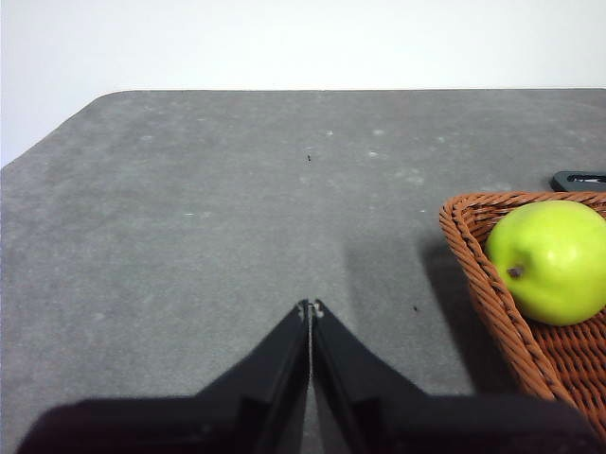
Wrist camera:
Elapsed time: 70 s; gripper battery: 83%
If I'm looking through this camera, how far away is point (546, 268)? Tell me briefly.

The camera is 0.229 m from point (546, 268).

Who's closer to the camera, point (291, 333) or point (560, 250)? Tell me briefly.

Point (291, 333), by the look of it.

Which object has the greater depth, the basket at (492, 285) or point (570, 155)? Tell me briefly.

Looks like point (570, 155).

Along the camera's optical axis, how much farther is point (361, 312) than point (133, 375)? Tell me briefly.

0.043 m behind.

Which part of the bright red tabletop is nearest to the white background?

The tabletop is grey, not red; its far edge.

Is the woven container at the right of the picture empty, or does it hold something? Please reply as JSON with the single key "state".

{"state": "holds something"}

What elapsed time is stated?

The stated elapsed time is 70 seconds.

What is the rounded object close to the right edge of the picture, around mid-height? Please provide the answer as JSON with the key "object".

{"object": "yellow-green fruit, resembling an apple"}

